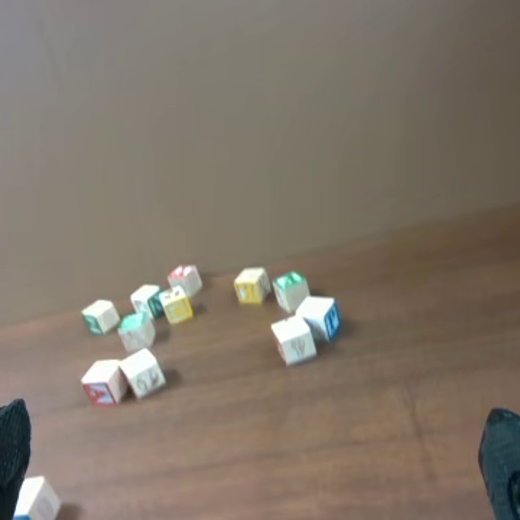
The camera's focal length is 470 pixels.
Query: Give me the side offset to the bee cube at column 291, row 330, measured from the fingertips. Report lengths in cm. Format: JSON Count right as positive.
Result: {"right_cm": 3.1}
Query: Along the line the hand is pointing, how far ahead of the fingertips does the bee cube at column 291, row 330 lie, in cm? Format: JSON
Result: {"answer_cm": 29.4}
